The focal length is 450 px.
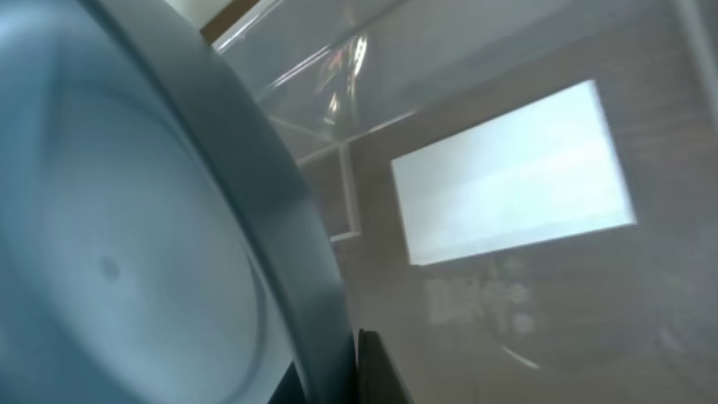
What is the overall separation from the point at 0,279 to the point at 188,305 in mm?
77

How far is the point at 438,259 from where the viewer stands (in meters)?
0.27

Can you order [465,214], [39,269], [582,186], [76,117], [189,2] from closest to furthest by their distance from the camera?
[76,117]
[39,269]
[582,186]
[465,214]
[189,2]

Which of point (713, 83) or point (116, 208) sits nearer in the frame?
point (116, 208)

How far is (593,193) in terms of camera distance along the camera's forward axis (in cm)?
22.1

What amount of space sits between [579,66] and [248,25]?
12.15 inches

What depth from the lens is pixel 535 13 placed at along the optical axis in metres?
0.24

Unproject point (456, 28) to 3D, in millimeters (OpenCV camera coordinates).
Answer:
(59, -106, 274)

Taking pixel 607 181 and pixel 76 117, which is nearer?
pixel 76 117

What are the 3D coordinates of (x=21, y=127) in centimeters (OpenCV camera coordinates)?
(-11.1, -2.4, 13.9)

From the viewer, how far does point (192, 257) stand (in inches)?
5.35

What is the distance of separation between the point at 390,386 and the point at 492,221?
0.643 ft

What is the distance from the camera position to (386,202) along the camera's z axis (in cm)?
30.2

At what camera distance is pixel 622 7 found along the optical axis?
0.711ft

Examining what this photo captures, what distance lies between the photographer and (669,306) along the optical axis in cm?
20.0

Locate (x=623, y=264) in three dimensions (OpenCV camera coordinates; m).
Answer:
(0.121, 0.028, 0.211)

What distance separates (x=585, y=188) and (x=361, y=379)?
0.614 feet

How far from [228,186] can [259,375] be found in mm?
92

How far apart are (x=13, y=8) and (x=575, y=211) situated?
9.40 inches

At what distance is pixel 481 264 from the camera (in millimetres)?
256

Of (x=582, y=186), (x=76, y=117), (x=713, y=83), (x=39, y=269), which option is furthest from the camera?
(x=582, y=186)

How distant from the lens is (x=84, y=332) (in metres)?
0.16

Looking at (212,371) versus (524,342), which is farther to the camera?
(524,342)
